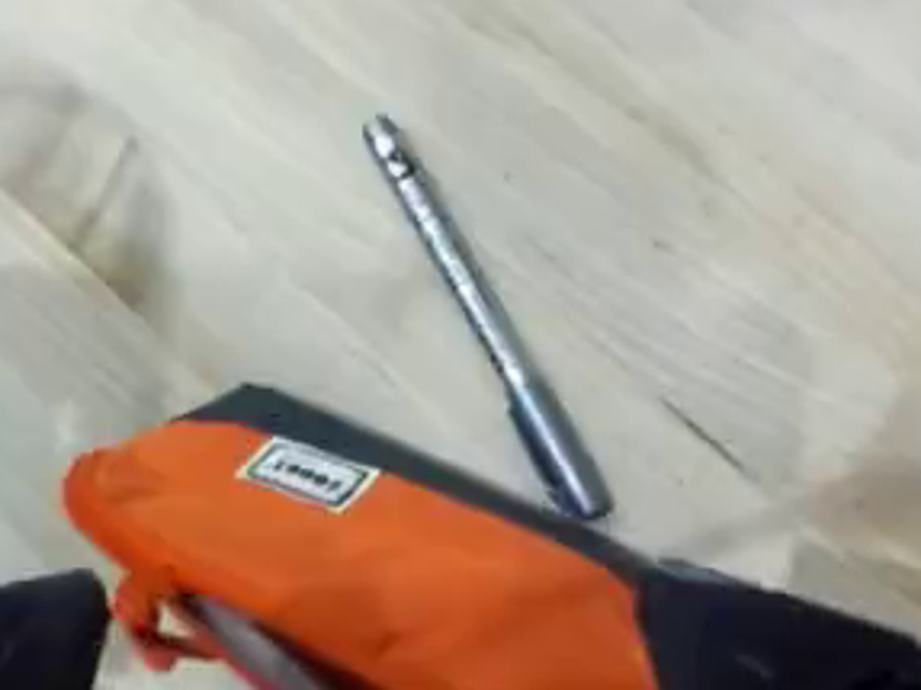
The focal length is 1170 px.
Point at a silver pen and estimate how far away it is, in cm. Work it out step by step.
Pixel: (486, 319)
Opposite edges: (383, 115), (596, 526)
Size in pixels = √((596 − 383)² + (526 − 115)²) = 463 px
Physical size ≈ 14.4 cm
Depth = focal length × physical size / size in pixels = 1170 × 14.4 / 463 = 36.4 cm
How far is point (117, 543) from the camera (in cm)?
30.6
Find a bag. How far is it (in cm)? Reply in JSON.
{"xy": [415, 646], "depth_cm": 27.5}
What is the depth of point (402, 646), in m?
0.28
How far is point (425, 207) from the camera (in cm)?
36.1
